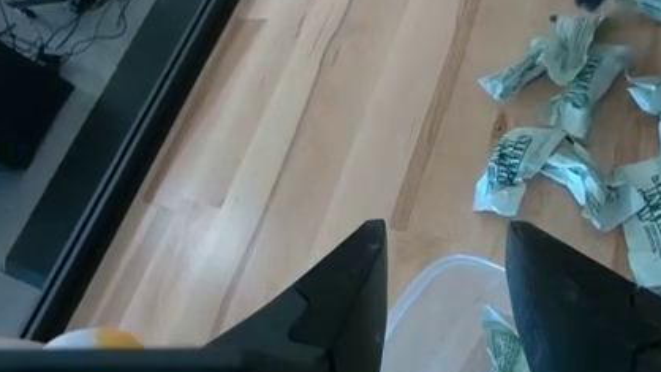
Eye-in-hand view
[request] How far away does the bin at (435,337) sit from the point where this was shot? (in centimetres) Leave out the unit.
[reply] 24.2
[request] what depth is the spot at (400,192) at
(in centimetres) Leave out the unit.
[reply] 28.6
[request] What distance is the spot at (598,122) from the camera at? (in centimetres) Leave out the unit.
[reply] 23.6
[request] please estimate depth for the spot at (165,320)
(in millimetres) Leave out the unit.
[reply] 347
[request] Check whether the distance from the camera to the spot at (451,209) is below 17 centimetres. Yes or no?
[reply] No
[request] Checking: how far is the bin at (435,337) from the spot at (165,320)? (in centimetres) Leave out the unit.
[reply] 18.6
